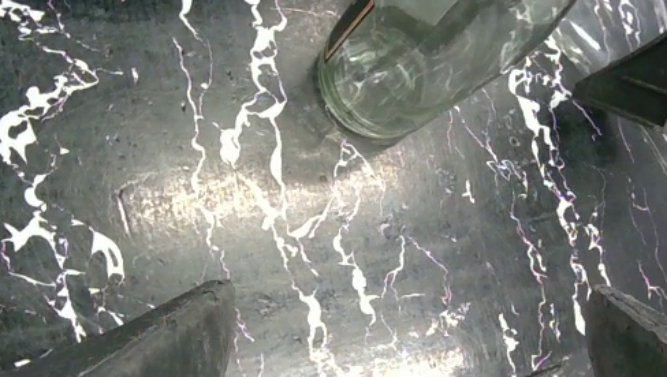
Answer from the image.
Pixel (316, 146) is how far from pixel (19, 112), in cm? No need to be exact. 16 centimeters
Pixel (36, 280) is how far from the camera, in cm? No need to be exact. 32 centimeters
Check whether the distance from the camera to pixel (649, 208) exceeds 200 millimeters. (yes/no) yes
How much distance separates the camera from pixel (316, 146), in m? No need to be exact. 0.37 meters
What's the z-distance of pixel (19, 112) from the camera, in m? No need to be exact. 0.33 meters
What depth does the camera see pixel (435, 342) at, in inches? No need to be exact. 15 inches
